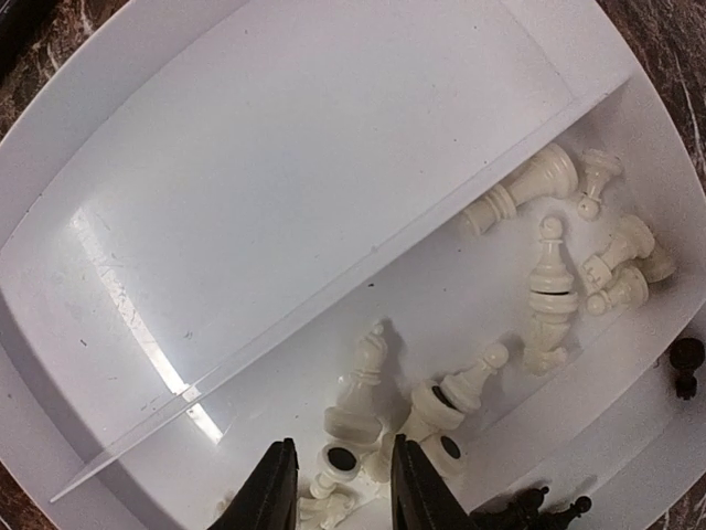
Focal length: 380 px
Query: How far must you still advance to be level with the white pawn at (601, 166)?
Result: The remaining forward travel before the fingers are even with the white pawn at (601, 166) is 5 cm.
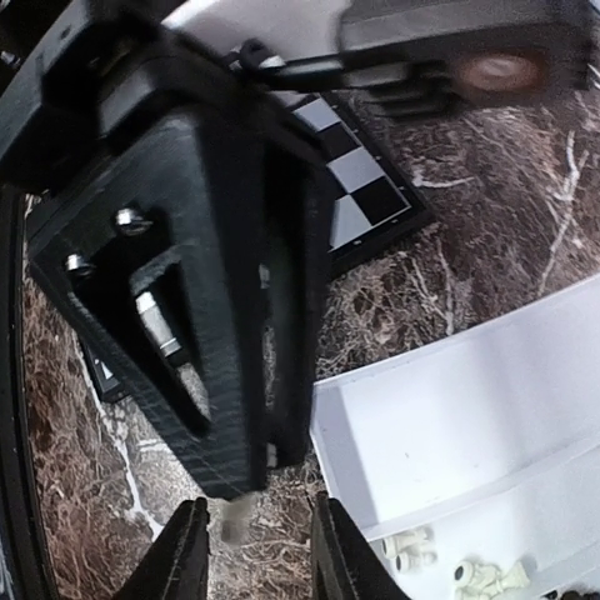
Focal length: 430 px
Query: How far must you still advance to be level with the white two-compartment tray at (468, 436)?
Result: The remaining forward travel before the fingers are even with the white two-compartment tray at (468, 436) is 13 cm.
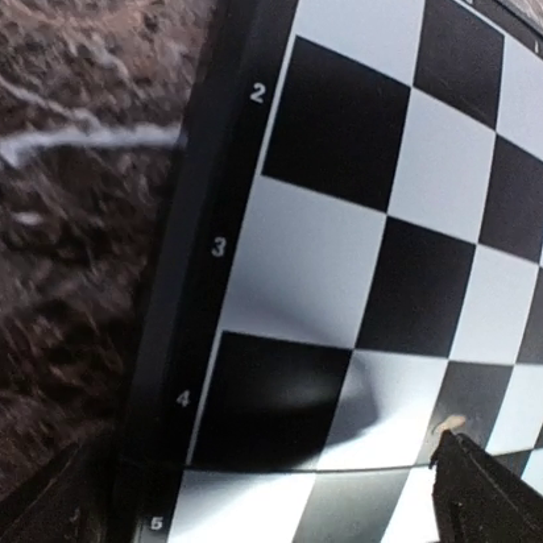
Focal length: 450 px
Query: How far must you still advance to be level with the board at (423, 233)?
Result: The remaining forward travel before the fingers are even with the board at (423, 233) is 4 cm.
